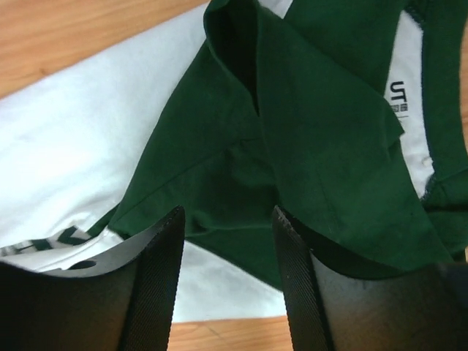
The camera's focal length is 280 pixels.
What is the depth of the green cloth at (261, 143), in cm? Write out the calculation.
Physical size ~ 21.7 cm
Endpoints: (148, 143), (462, 143)
Size in the image = 462 - 148 = 314 px
Distance = focal length * physical size / size in the image = 280 * 21.7 / 314 = 19.4 cm
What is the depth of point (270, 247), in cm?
21.5
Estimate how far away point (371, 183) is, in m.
0.19
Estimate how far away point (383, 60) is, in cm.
17.8
